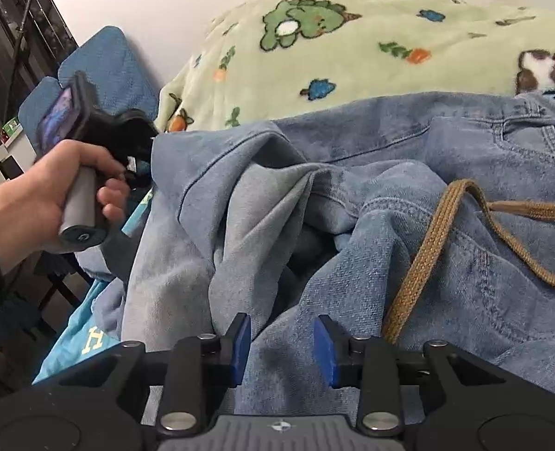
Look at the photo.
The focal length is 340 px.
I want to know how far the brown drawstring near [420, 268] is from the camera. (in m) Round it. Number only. 0.15
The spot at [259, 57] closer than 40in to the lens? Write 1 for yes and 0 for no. 1
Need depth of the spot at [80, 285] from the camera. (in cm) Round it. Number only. 142
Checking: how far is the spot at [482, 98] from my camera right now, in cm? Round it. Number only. 26
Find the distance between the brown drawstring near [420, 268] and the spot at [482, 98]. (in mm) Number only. 214
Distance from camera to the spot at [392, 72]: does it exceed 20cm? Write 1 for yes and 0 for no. 1
